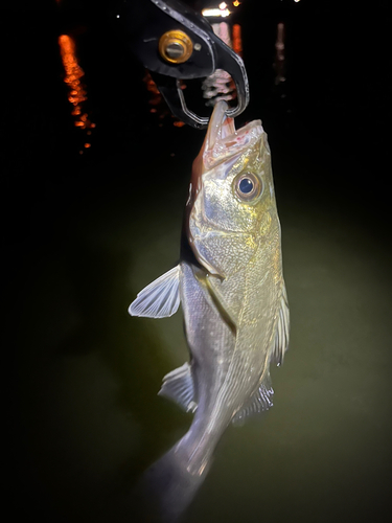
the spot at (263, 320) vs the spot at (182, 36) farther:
The spot at (263, 320)
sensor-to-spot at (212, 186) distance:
37.7 centimetres
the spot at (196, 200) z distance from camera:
37.6 centimetres
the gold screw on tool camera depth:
29.7 centimetres
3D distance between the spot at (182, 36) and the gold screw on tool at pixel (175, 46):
0.8 centimetres
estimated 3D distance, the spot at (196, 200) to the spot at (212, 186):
1.7 centimetres
